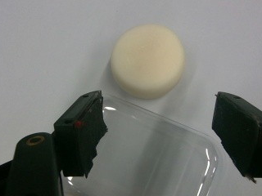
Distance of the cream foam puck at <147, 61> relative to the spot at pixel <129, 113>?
0.057 m

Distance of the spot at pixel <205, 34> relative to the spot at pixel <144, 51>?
0.079 m

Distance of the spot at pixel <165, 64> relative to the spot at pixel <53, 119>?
0.128 m

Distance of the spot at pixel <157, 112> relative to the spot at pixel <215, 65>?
0.074 m

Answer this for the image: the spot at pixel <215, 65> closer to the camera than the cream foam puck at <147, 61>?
no

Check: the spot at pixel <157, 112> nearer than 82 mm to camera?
no

